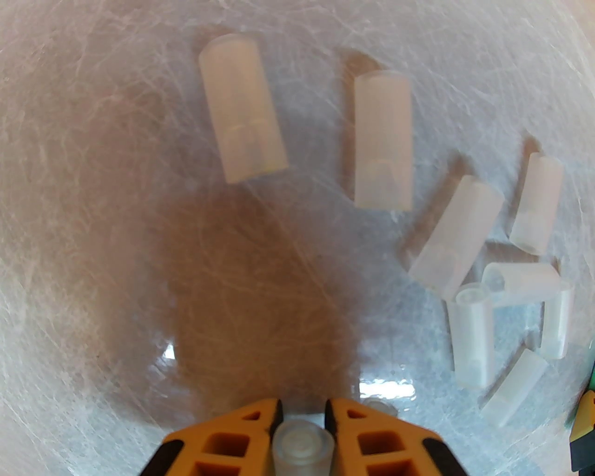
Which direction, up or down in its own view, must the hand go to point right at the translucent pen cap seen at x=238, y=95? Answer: up
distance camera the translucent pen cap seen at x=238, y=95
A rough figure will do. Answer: about 68 millimetres
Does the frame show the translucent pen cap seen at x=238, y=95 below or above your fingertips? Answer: above
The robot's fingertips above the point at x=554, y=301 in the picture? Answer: no
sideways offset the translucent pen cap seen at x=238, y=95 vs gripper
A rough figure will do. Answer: 8 millimetres left
